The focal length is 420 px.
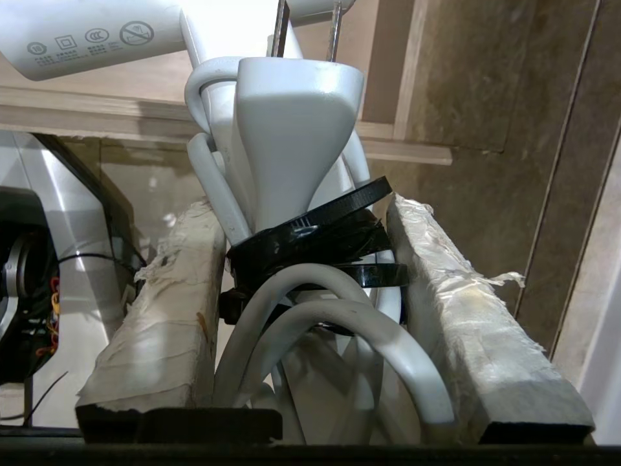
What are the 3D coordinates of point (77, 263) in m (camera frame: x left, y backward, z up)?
(0.377, -0.644, -0.050)

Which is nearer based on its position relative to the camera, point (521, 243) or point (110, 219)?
point (521, 243)

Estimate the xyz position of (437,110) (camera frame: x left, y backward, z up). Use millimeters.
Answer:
(-195, -667, 189)

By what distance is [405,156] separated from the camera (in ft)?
1.59

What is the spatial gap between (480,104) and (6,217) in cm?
70.6

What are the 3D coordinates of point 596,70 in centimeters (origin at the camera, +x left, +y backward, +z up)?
(-26.6, -41.4, 15.2)

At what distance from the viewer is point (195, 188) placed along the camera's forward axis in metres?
0.85

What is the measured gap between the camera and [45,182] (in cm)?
58.4

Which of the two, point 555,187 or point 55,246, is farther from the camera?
point 55,246

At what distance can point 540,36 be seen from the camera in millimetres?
475

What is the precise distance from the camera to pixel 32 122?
38.6 centimetres

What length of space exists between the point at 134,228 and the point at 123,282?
0.19 metres

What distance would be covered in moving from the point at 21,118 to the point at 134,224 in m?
0.49

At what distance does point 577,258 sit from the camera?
16.99 inches

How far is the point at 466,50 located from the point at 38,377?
847mm

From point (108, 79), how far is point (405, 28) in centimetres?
38.8

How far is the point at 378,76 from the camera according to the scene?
594mm

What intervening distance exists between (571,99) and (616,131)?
0.200 ft

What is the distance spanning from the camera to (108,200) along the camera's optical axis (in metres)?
0.67

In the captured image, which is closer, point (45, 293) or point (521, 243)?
point (521, 243)

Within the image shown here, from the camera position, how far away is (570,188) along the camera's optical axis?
438 mm
